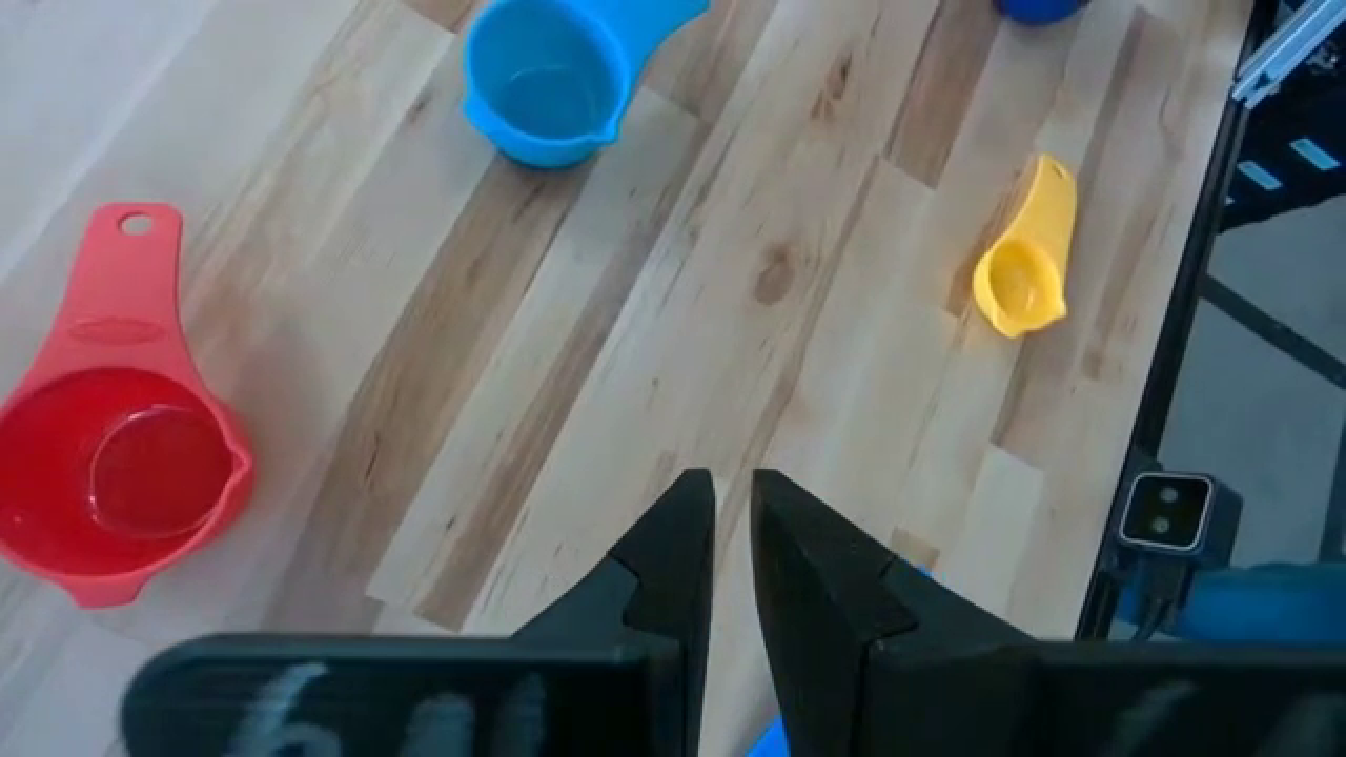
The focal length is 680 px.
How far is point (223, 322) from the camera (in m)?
0.29
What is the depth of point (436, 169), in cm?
32.2
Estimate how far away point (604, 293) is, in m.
0.34
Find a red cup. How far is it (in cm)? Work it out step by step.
Position in the image: (123, 448)
Opposite edges: (126, 205), (126, 602)
Span in pixels = 602 - 205 = 397 px
Physical span: about 14.6 cm
Depth = focal length * physical span / span in pixels = 680 * 14.6 / 397 = 25.0 cm
